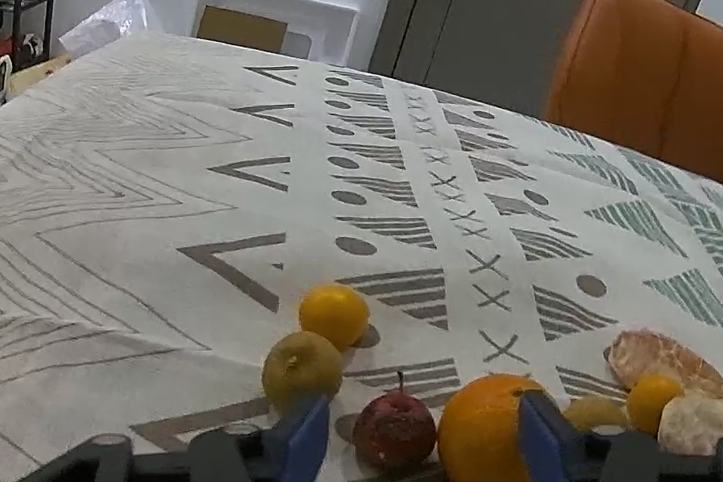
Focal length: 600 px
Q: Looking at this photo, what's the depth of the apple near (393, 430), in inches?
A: ~7.0 inches
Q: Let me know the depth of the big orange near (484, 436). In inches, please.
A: ~6.7 inches
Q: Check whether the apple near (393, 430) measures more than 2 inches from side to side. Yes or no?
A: no
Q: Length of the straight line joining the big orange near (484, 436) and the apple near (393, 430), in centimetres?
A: ~2.8 centimetres
